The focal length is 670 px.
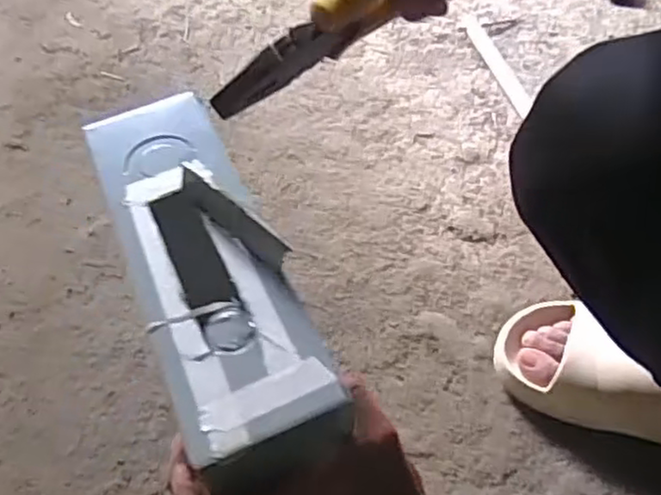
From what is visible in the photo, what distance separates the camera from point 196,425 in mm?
324

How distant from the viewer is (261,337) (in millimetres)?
351

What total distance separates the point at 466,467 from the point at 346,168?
37.1 centimetres

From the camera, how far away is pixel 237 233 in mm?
388

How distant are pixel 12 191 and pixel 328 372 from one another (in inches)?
24.05

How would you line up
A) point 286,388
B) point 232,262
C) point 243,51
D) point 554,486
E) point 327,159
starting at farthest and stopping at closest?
point 243,51, point 327,159, point 554,486, point 232,262, point 286,388

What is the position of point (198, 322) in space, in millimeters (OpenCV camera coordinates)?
(-70, 39, 356)

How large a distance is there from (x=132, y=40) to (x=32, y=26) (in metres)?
0.150

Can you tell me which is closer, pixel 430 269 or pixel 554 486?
pixel 554 486

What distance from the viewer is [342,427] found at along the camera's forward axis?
36.3 centimetres

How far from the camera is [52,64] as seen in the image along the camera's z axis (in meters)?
0.918

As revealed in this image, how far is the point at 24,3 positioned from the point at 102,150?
27.69 inches

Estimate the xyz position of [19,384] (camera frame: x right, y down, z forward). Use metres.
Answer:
(-0.304, 0.134, 0.661)

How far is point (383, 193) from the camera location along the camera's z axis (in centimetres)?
78.9

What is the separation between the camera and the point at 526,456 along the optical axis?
61.4 centimetres

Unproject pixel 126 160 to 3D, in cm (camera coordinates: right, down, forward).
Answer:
(-13.0, -5.5, 42.6)

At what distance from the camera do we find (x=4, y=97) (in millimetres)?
883

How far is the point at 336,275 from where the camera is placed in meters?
0.724

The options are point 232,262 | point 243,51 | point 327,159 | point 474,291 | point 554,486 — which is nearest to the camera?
point 232,262

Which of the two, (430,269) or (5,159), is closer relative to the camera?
(430,269)

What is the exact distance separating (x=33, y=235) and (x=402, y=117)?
46.4cm

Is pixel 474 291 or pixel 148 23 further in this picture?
pixel 148 23

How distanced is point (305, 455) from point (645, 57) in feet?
0.846
